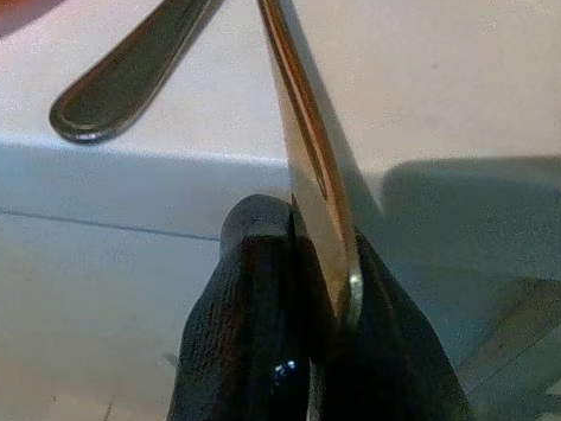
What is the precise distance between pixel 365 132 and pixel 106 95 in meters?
0.054

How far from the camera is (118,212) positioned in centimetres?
12.0

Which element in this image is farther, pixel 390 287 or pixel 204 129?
pixel 204 129

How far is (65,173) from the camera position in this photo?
10.8cm

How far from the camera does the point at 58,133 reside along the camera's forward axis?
9.3 cm

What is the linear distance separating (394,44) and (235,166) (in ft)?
0.147

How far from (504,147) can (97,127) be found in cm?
8.1

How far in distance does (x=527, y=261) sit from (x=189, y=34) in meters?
0.093

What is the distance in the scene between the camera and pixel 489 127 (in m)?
0.096

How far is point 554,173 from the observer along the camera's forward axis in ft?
0.313

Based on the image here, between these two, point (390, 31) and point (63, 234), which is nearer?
point (390, 31)

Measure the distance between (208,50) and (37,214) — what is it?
65 mm

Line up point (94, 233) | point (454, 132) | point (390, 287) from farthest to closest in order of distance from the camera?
point (94, 233) > point (454, 132) > point (390, 287)

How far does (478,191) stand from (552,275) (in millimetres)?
33

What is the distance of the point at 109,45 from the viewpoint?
107 mm

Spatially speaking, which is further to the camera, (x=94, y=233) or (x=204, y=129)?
(x=94, y=233)

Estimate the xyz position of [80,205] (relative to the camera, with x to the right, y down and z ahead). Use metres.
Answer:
(-0.052, -0.001, 0.120)

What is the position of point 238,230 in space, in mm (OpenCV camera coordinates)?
(-8, 4, 96)

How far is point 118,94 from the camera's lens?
0.315ft

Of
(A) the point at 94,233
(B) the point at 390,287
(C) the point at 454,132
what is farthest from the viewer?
(A) the point at 94,233

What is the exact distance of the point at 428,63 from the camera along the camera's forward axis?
0.102 meters

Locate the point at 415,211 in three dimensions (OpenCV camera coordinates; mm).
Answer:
(29, 0, 106)

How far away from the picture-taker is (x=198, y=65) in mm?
104
